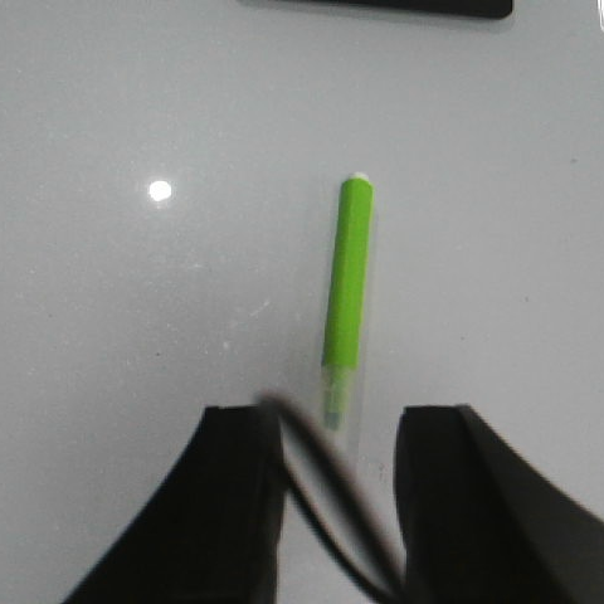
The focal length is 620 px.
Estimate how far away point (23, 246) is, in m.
0.292
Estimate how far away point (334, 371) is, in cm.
27.5
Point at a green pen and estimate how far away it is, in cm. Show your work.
Location: (346, 295)
Opposite edges: (333, 432), (357, 172)
Span in pixels = sqrt((357 - 333)**2 + (432 - 172)**2) = 261 px
Physical span ~ 12.3 cm
Distance = focal length * physical span / span in pixels = 620 * 12.3 / 261 = 29.2 cm
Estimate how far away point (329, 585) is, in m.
0.243
